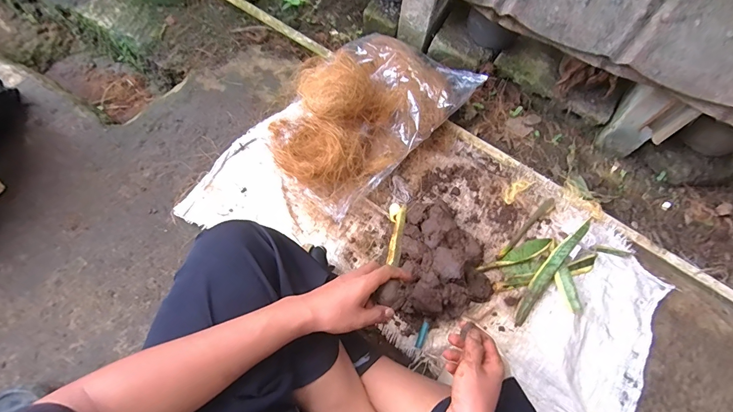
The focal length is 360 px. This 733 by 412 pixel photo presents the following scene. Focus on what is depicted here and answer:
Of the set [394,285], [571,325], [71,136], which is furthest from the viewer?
[71,136]

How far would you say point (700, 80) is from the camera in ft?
1.80

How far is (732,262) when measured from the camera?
75.9 cm

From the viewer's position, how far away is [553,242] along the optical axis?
0.76 m

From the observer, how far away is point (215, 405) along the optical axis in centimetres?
40.7

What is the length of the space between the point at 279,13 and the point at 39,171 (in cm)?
69.0

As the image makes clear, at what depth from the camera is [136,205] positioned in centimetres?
76.0

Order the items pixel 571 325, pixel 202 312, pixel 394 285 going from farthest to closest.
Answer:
1. pixel 571 325
2. pixel 394 285
3. pixel 202 312

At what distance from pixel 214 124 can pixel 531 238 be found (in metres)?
0.76

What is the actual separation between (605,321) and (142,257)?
0.93m

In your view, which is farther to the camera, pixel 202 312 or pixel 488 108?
pixel 488 108

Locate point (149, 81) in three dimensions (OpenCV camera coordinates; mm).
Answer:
(-639, -367, 1061)

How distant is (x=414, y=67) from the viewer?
2.602 ft

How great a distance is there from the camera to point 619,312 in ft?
2.37

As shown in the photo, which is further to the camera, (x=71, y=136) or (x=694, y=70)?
(x=71, y=136)

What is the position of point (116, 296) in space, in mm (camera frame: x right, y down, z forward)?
(-480, 174, 690)

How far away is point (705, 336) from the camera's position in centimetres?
71.6

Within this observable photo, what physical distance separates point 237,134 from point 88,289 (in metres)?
0.42

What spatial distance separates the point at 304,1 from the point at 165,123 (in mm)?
507

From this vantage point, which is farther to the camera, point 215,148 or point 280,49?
point 280,49

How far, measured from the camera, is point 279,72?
0.91 m

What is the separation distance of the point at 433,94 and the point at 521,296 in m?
0.46

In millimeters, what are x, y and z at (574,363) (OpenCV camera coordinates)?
(390, 296, 677)
